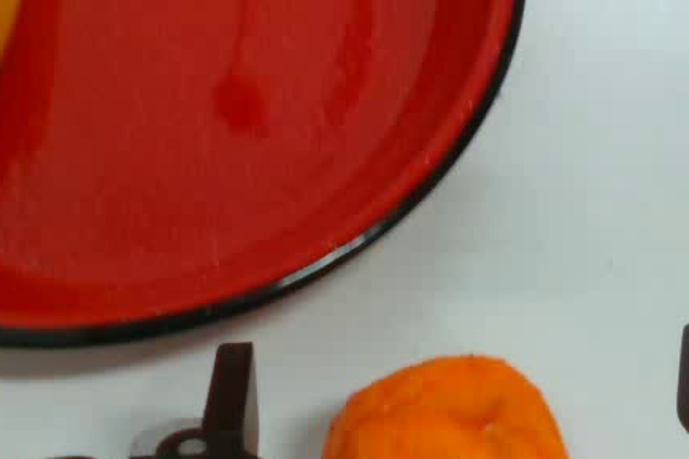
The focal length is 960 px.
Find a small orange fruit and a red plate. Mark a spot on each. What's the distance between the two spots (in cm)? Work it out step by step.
Small orange fruit: pixel (451, 435), depth ≈ 19.0 cm
Red plate: pixel (256, 57), depth ≈ 28.7 cm
Difference across the image ≈ 10.4 cm
Depth difference = 28.7 - 19.0 = 9.7 cm
Distance = √(difference across the image² + depth difference²) = √(10.4² + 9.7²) = 14.2 cm
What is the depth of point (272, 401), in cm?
24.4
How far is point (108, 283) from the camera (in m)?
0.252
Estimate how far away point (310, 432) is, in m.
0.241
